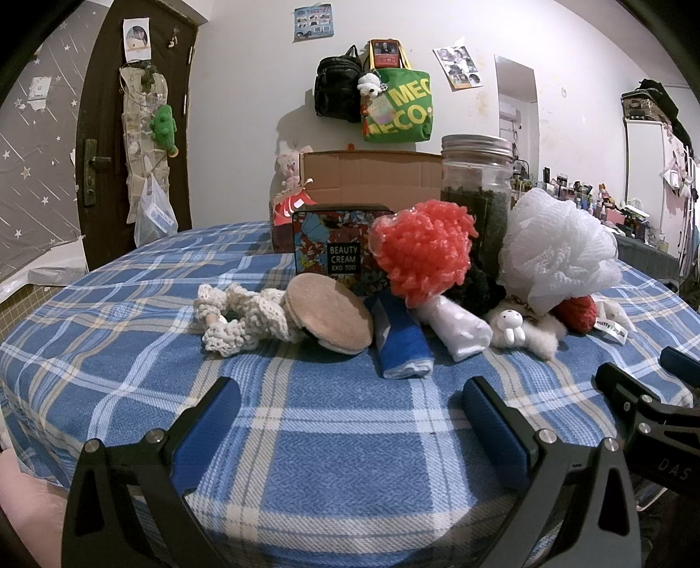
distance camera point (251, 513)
Roughly 6.1cm.
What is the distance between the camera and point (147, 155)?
The camera is 79.8cm from point (147, 155).
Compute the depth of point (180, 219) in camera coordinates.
123.4cm or so.
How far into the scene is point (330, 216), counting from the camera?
Depth: 17.0cm.
